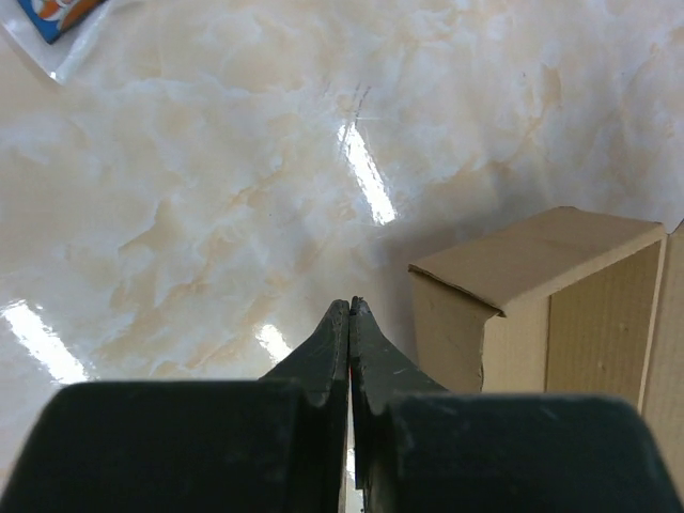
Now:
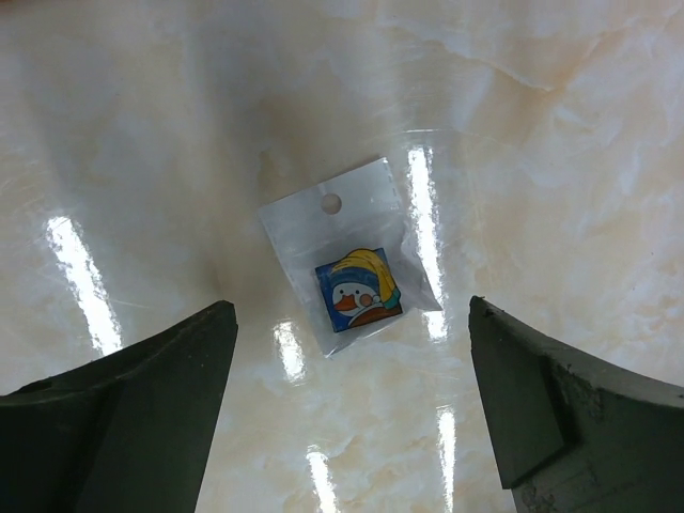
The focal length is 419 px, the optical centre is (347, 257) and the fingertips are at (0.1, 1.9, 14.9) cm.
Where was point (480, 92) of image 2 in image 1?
out of view
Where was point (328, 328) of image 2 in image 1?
[38, 37]
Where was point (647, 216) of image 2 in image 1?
out of view
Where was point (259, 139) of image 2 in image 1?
out of view
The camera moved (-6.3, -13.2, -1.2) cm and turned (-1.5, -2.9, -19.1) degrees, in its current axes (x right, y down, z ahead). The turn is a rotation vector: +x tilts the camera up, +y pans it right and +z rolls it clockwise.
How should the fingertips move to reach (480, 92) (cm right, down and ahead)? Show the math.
Same point in image 1: out of view, so can't triangulate
Depth: about 15.6 cm
Right of the camera = (x - centre x) * depth / focal length = (480 - 347) * 15.6 / 419 = 5.0 cm
Down from the camera = (y - centre y) * depth / focal length = (92 - 257) * 15.6 / 419 = -6.1 cm
Offset = (right, down, depth) - fingertips = (5.0, -6.1, 15.6) - (0.1, 1.9, 14.9) = (4.9, -8.0, 0.7) cm
Between the fingers? no
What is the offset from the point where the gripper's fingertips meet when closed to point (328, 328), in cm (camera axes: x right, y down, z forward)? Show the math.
Same point in image 1: (38, 37)
Lens distortion: small
With the camera's turn undone = (38, 37) rotated by (1.5, 2.9, 19.1) degrees = (153, -55)
Parallax in y = -55 - 328 = -383 px
Pixels from centre = -55 - 257 = -312 px
Depth = (focal length * move down - pixels from centre * move ahead) / parallax = (419 * (-13.2) - (-312) * (-1.2)) / (-383) = (-5530.8 - 374.4) / (-383) = -5905.2 / (-383) = 15.4 cm
Right of the camera = (x - centre x) * depth / focal length = (328 - 347) * 15.4 / 419 = -0.7 cm
Down from the camera = (y - centre y) * depth / focal length = (328 - 257) * 15.4 / 419 = 2.6 cm
Offset = (right, down, depth) - fingertips = (-0.7, 2.6, 15.4) - (0.1, 1.9, 14.9) = (-0.8, 0.7, 0.5) cm
Between the fingers? yes
